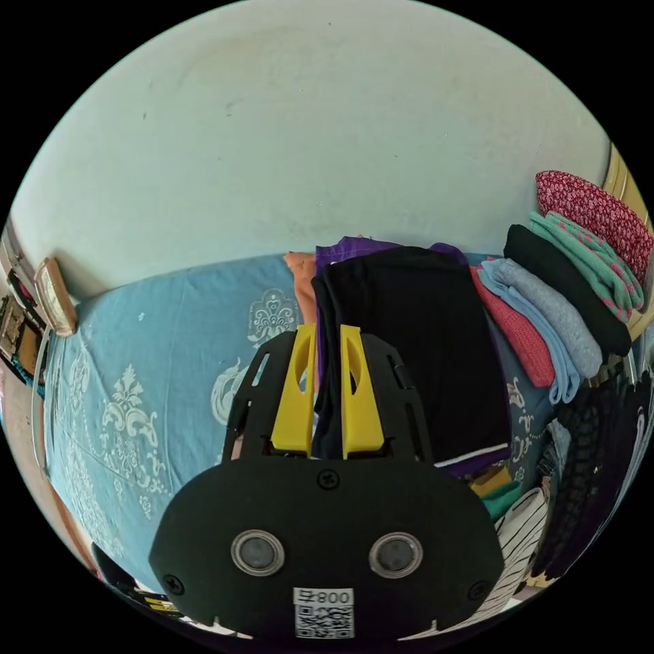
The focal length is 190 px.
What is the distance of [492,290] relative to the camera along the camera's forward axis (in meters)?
0.392

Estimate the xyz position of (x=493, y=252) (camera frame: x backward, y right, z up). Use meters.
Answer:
(-0.519, 0.610, 0.294)

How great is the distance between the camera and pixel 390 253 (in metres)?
0.363

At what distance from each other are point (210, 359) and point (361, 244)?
388mm

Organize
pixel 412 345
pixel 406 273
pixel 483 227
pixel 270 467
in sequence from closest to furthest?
pixel 270 467
pixel 412 345
pixel 406 273
pixel 483 227

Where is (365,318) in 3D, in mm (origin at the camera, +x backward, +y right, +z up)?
(-299, 56, 21)

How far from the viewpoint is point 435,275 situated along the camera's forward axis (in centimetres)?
35.3

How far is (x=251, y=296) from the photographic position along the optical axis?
413mm

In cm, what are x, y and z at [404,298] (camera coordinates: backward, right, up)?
(-32.3, 13.3, 5.8)

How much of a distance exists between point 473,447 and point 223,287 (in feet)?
1.942

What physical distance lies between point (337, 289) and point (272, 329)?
0.157 meters

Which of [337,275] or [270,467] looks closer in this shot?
[270,467]

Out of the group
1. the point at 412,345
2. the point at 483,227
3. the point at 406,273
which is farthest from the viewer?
the point at 483,227

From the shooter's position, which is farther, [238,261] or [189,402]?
[238,261]

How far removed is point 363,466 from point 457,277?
17.46 inches

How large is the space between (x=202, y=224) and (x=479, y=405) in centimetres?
68.3

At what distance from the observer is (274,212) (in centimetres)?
38.2

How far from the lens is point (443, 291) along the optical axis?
0.337 meters

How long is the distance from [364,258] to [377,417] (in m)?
0.335

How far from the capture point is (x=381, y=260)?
1.158 ft

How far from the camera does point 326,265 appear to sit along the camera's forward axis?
0.355 m

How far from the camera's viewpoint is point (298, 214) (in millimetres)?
397

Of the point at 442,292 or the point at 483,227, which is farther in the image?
the point at 483,227
